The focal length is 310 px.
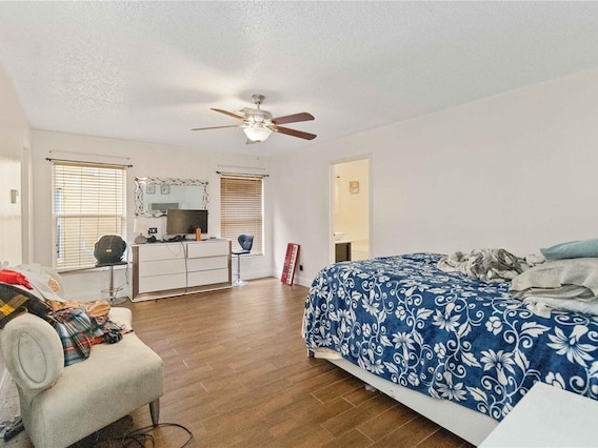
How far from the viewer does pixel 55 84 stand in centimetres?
282

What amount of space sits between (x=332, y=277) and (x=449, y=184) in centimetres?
190

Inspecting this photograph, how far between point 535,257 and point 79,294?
18.2ft

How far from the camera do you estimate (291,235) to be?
593cm

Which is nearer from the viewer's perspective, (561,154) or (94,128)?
(561,154)

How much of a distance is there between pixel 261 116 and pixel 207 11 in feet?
4.33

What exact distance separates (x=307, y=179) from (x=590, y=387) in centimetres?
461

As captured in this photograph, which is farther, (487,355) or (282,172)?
(282,172)

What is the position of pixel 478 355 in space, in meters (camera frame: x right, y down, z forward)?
(0.93, 0.68, 1.60)

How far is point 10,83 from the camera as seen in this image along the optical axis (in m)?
2.70

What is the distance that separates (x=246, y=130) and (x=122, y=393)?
2.41m

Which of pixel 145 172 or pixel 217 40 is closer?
pixel 217 40

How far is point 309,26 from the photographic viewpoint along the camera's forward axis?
1947mm

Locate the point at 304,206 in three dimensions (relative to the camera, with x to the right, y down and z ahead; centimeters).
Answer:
(11, -31, 560)

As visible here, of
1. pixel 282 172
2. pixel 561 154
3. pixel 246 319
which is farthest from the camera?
pixel 282 172

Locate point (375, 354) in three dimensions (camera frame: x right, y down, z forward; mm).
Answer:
(529, 906, 2143)

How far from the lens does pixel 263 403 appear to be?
2152mm

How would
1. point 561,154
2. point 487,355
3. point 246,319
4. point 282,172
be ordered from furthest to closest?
point 282,172
point 246,319
point 561,154
point 487,355

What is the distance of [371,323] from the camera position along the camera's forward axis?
220 centimetres

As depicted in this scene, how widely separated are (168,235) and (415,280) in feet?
14.0

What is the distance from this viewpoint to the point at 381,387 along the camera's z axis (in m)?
2.17

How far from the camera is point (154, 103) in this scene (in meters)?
3.28

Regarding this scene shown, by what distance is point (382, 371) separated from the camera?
2.09m
